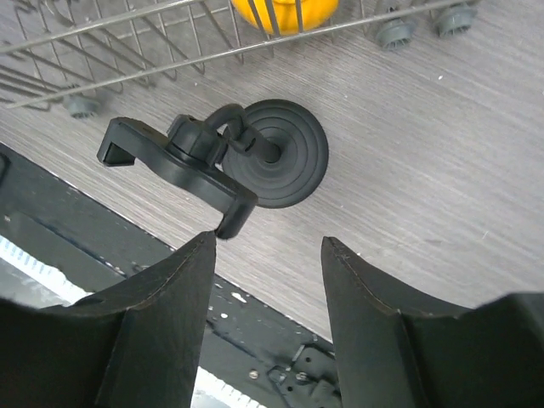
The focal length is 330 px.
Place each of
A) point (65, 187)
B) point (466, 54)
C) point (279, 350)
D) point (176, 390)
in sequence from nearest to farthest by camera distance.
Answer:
point (176, 390) → point (466, 54) → point (279, 350) → point (65, 187)

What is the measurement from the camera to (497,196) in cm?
32.0

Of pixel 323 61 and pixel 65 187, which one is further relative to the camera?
pixel 65 187

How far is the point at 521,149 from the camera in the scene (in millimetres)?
314

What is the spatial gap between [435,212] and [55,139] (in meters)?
0.433

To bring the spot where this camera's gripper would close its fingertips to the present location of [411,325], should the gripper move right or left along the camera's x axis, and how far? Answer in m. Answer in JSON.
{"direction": "right", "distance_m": 0.024}

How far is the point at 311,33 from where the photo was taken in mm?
265

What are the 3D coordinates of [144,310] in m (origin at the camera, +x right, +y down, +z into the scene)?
(-0.027, 0.022, 0.069)

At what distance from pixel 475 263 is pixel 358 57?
23.6 cm

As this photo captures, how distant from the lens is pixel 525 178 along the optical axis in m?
0.315

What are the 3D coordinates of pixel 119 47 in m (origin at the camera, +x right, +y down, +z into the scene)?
(-0.170, -0.173, 0.365)

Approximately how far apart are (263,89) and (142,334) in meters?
0.317

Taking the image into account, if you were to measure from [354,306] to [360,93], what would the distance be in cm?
29.1

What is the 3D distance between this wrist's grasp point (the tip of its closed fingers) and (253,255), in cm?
21.8

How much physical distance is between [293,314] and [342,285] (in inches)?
10.98

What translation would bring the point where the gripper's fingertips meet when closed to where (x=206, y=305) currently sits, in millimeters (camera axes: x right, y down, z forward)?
(-23, 21, -23)

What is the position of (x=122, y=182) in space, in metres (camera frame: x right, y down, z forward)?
(-0.173, -0.024, 0.382)

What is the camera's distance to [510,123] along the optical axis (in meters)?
0.314

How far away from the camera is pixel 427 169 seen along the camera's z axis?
32.9 cm

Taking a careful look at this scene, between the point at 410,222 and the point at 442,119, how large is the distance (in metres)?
0.105

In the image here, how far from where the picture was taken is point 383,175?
0.336 meters

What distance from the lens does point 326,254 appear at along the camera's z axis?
12.9 cm

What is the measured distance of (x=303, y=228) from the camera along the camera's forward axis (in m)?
0.353

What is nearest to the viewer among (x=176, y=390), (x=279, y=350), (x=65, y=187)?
(x=176, y=390)

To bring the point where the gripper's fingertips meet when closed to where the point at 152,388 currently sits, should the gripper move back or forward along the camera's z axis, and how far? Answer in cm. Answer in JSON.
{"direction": "back", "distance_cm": 7.3}

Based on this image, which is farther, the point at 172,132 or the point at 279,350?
the point at 279,350
